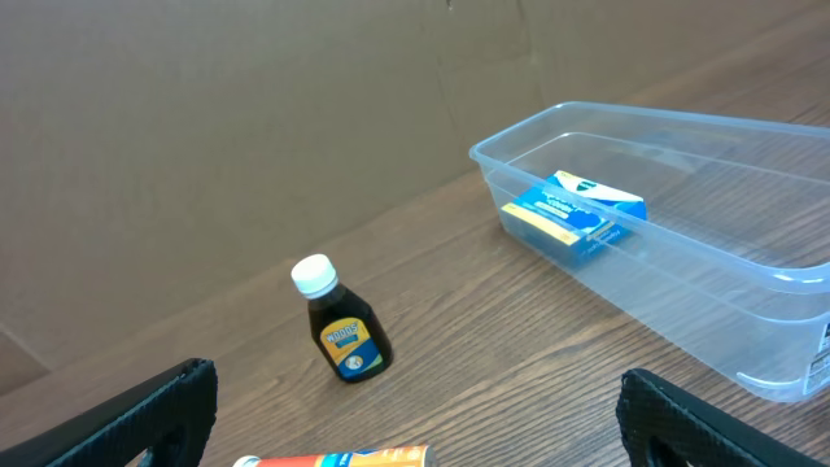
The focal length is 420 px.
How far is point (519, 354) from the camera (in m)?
0.315
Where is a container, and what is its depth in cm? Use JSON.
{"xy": [716, 271], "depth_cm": 20.6}
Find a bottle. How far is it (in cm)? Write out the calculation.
Location: (350, 337)
Opposite edges: (311, 332), (366, 302)
Size in the image = √((366 - 311)² + (332 - 302)²) = 63 px
Real size ≈ 4.8 cm
Depth = focal length · real size / size in the image = 420 · 4.8 / 63 = 32.0 cm
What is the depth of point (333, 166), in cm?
58.2
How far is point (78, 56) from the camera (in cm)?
45.4
